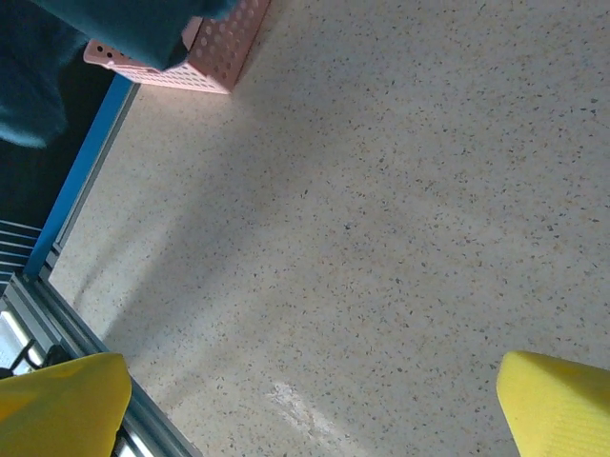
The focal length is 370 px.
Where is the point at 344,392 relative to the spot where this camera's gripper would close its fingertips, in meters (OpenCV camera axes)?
(0.032, 0.107, 0.234)

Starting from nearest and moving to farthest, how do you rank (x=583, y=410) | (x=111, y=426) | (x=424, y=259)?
(x=583, y=410), (x=111, y=426), (x=424, y=259)

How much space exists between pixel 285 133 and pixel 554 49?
0.26m

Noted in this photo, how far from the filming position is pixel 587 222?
0.883ft

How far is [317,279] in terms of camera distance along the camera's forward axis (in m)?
0.37

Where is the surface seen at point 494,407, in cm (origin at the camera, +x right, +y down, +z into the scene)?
(13.8, 12.8, 27.1)

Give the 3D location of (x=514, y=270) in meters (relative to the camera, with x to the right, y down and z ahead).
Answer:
(0.160, 0.030, 0.285)

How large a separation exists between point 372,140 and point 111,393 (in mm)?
332

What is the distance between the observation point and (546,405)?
0.08m

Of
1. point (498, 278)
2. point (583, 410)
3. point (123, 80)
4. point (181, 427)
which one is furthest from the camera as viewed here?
point (123, 80)

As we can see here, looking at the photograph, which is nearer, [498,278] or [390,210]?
[498,278]

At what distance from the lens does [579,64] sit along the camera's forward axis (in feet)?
0.97

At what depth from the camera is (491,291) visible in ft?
0.95

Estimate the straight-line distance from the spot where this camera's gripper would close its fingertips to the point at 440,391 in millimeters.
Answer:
241

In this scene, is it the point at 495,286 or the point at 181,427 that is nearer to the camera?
the point at 495,286

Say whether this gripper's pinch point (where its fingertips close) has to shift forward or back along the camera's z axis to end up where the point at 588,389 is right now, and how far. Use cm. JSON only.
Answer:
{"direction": "back", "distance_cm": 2.4}

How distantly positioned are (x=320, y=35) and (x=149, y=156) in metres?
0.30

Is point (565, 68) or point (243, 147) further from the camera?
point (243, 147)

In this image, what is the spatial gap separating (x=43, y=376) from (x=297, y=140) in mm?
369

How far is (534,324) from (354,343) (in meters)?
0.14

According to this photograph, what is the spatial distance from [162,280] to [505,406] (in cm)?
44.8

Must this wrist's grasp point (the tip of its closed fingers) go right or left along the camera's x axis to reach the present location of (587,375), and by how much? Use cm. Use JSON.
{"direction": "right", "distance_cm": 5.5}

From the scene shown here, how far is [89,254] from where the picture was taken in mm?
568

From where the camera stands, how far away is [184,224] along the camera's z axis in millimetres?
478

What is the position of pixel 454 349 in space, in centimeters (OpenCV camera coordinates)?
(11.6, 9.3, 29.3)

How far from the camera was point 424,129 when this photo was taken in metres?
0.35

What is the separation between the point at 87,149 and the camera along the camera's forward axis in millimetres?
670
